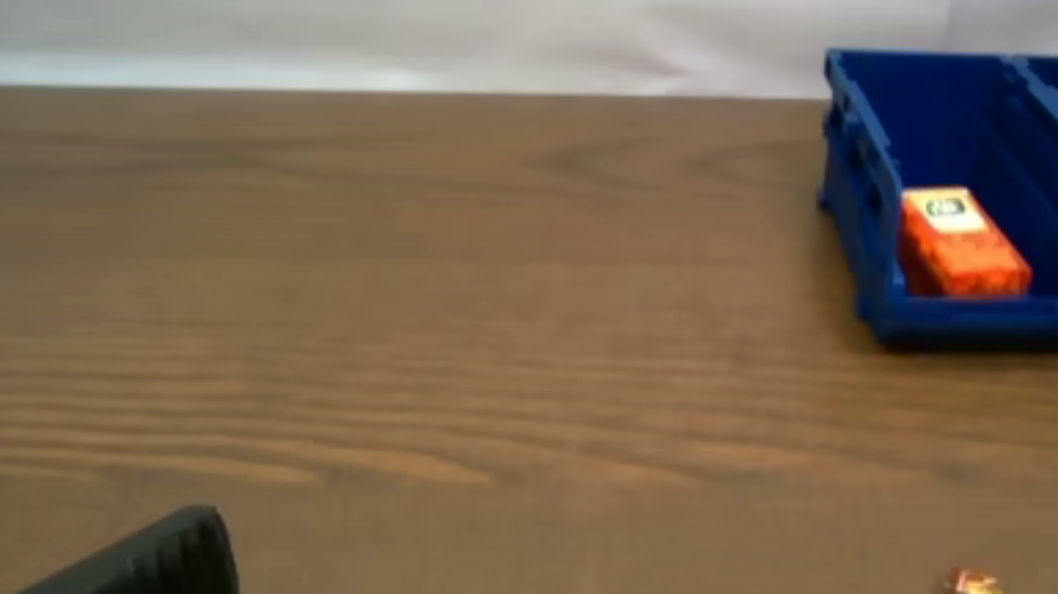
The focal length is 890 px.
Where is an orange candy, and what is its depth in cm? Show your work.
Pixel: (963, 240)
Edges: (902, 242), (1009, 242)
Size in pixels = 1009 - 902 = 107 px
Physical size: about 4.5 cm
Distance = focal length * physical size / size in pixels = 890 * 4.5 / 107 = 37.4 cm
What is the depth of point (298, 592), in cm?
27.6
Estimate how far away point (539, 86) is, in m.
0.60
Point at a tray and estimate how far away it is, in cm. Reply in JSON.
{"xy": [993, 317], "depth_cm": 36.5}
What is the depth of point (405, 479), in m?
0.32
